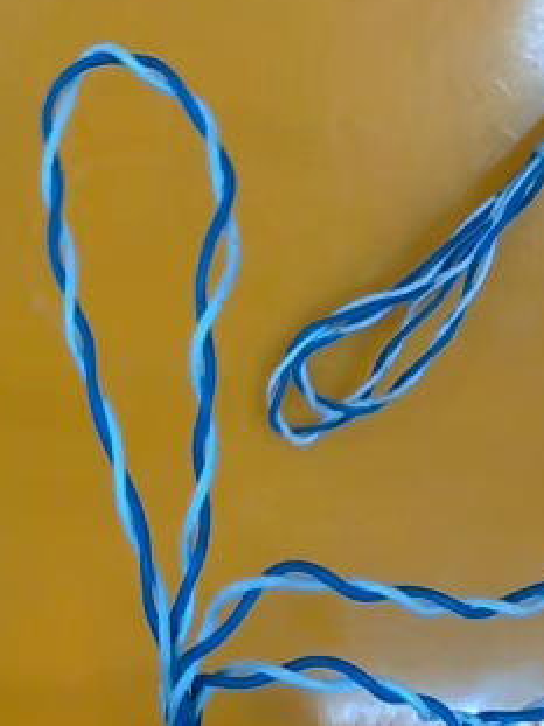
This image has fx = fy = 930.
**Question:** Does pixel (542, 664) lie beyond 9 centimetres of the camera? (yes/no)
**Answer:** Yes.

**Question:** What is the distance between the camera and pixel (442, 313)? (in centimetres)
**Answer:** 15.5 centimetres.

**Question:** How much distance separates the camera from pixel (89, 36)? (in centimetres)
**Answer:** 13.2 centimetres.

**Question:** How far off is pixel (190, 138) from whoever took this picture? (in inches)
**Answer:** 5.5 inches.

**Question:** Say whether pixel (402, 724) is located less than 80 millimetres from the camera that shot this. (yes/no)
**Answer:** No.

